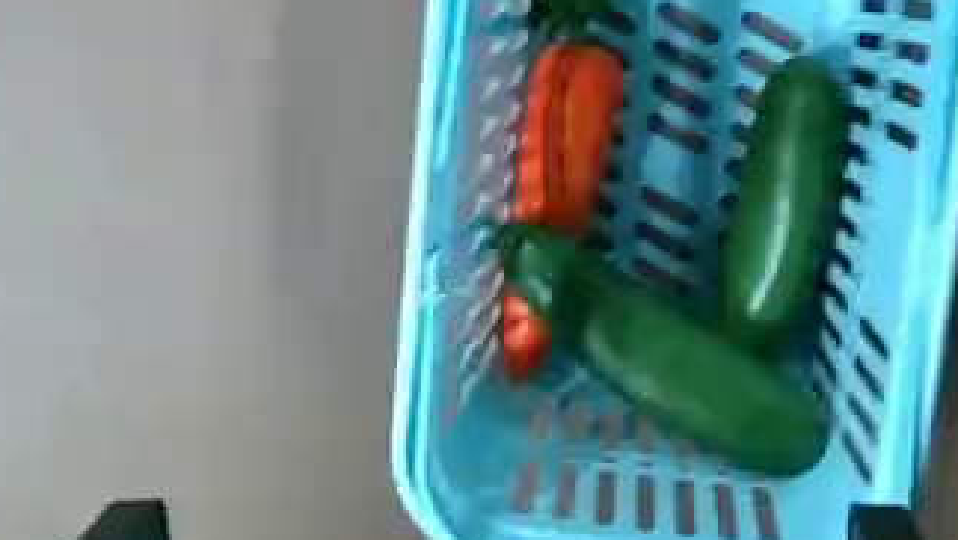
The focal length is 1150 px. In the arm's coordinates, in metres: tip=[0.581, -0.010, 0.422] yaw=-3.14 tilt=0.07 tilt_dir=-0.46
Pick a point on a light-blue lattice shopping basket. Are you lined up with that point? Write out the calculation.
Light-blue lattice shopping basket: pixel (935, 170)
Going straight down, the gripper lands at: (614, 149)
Offset right in the picture ≈ 0.122 m
Offset up in the picture ≈ 0.009 m
Picture right, in the arm's axes = (cos(yaw), sin(yaw)) = (cos(-3.14), sin(-3.14)) = (-1.000, -0.002)
Picture up, in the arm's axes = (-sin(yaw), cos(yaw)) = (0.002, -1.000)
Move = offset right × picture right + offset up × picture up = 0.122 × (-1.000, -0.002) + 0.009 × (0.002, -1.000) = (-0.122, -0.009) m
Target = tip + move = (0.581, -0.010) + (-0.122, -0.009) = (0.459, -0.019) m
Distance to move = √((-0.122)² + (-0.009)²) = 0.122 m
Lined up (within 0.02 m)? 0.122 ≥ 0.02, so no
